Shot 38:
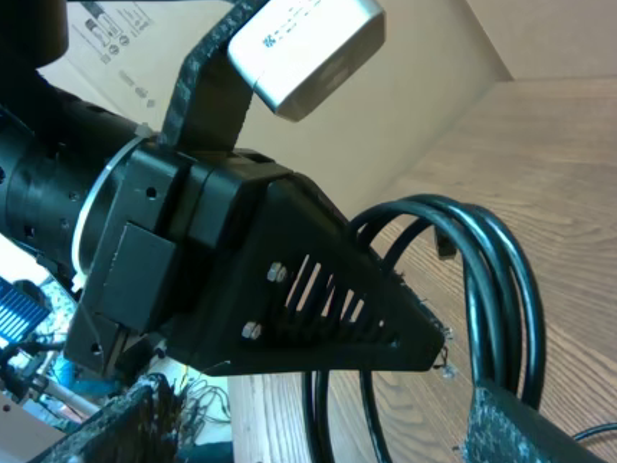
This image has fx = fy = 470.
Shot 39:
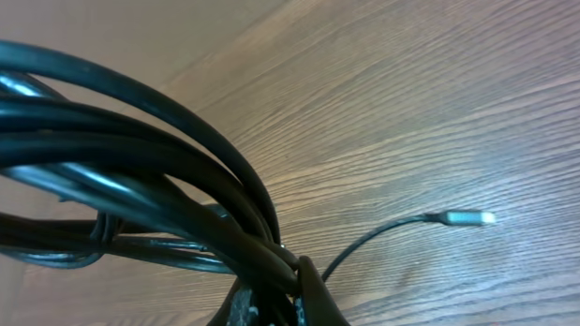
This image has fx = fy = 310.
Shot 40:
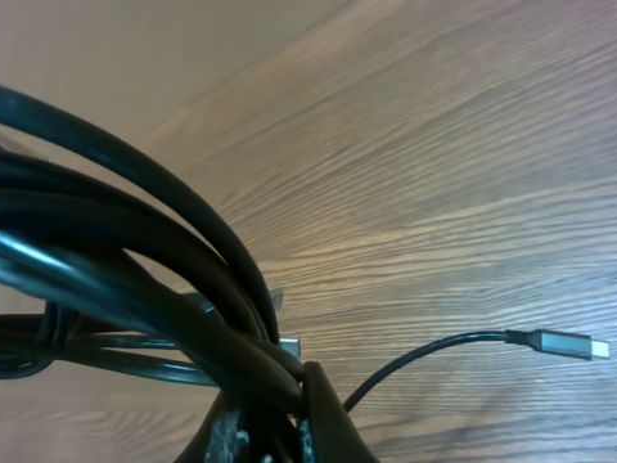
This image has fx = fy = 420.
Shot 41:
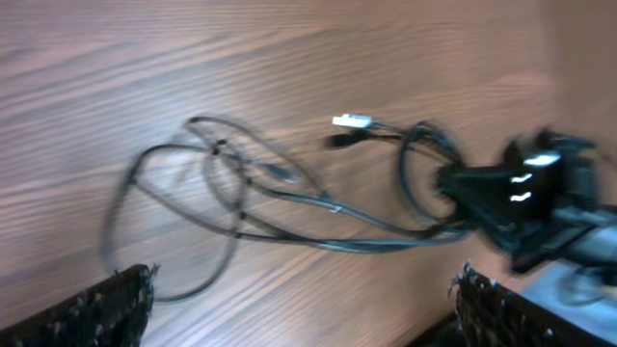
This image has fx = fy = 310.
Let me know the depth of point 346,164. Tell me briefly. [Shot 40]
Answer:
Approximately 47.0 centimeters.
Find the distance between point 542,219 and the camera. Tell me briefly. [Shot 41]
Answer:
22.6 centimeters, roughly.
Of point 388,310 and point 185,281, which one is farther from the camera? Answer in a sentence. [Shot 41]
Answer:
Point 388,310 is further away.
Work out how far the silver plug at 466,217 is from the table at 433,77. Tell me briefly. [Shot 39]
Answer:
Around 16.9 centimeters.
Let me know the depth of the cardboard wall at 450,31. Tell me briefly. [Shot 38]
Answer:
Approximately 93.2 centimeters.
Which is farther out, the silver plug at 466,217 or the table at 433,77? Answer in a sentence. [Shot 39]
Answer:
The table lies farther out.
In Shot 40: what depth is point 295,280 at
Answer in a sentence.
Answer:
I'd estimate 44.8 centimeters.
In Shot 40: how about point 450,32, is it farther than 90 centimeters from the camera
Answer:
no
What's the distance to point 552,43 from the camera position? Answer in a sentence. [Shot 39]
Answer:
Point 552,43 sits about 29.9 centimeters away.
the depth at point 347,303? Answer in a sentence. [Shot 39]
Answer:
I'd estimate 31.8 centimeters.
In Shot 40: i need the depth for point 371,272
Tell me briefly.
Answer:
Roughly 39.5 centimeters from the viewpoint.
